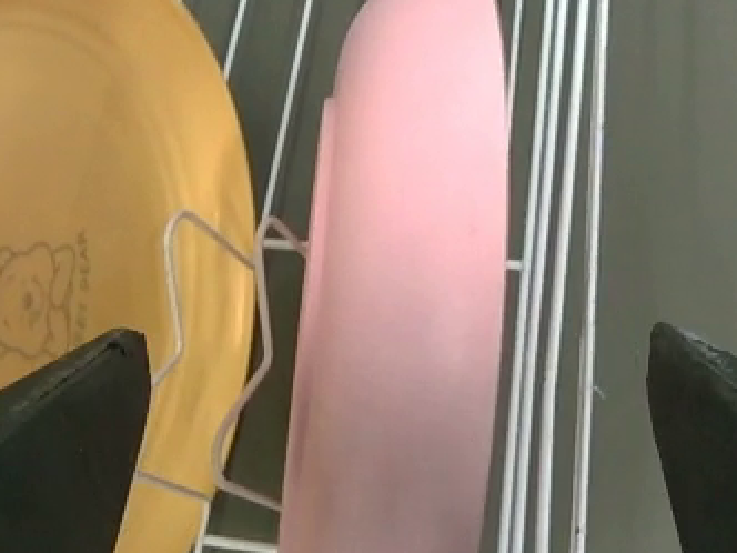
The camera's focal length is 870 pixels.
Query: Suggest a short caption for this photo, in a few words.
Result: Colorful dishes in a wire rack
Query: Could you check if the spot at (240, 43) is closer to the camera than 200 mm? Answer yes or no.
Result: No
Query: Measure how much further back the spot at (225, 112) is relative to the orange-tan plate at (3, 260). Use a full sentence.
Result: The camera's distance to the spot at (225, 112) is greater than its distance to the orange-tan plate at (3, 260) by 73 mm.
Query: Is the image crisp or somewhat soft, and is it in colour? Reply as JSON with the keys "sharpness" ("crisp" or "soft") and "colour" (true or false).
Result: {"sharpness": "soft", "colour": true}
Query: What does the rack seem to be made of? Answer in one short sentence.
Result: It seems to be made of white or light-coloured metal wire.
